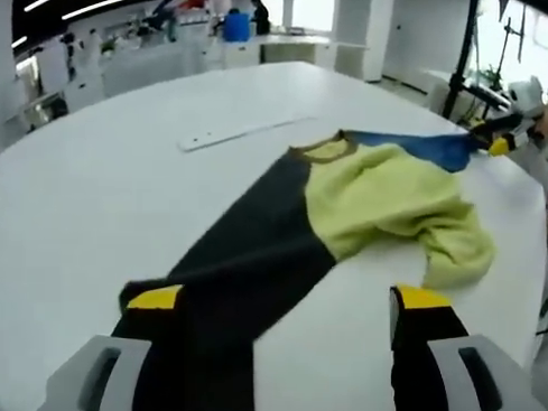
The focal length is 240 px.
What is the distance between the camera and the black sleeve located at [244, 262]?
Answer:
8.6 inches
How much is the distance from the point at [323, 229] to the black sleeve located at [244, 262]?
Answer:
3.6 inches
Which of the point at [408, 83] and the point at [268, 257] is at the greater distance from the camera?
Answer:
The point at [408, 83]
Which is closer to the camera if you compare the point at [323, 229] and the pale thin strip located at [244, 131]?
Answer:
The point at [323, 229]
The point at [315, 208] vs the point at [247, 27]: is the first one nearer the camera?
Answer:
Yes
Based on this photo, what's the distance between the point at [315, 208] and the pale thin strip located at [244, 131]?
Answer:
9.4 inches
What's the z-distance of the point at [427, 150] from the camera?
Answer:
16.1 inches
